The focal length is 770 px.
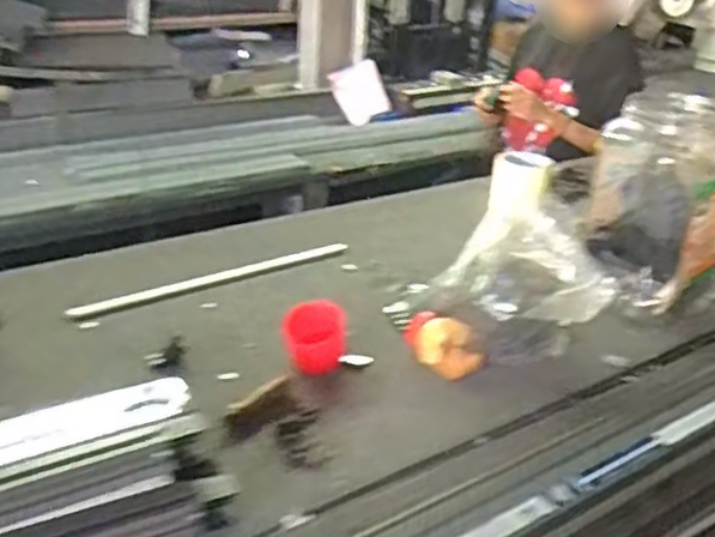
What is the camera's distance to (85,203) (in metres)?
1.634

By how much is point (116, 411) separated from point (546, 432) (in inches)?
16.30

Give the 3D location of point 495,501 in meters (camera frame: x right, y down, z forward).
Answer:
(0.121, 0.205, 0.677)

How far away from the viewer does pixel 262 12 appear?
214.7cm

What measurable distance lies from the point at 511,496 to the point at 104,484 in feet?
1.144

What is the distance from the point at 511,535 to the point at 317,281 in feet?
1.780

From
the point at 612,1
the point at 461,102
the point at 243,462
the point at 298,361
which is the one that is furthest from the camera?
the point at 461,102

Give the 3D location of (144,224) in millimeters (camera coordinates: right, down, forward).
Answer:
(-464, -95, 1693)

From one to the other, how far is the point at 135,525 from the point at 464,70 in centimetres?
217.8

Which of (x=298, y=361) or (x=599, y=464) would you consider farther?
(x=298, y=361)

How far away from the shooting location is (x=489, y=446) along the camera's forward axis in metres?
0.766

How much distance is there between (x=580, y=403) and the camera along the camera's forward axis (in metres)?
0.827

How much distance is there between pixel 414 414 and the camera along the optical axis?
844mm

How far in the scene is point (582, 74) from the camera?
1.932 m

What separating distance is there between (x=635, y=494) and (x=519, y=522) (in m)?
0.125

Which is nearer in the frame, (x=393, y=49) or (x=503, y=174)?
(x=503, y=174)

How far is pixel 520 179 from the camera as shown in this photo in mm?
1313

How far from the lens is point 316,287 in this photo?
109.1cm

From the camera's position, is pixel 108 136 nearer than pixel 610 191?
No

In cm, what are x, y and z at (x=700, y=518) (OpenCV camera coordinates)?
(30.9, 22.6, 69.1)

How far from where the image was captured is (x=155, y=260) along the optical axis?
1108 mm

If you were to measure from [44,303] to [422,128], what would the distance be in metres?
1.475

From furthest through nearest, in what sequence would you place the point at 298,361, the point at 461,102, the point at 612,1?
the point at 461,102 > the point at 612,1 > the point at 298,361
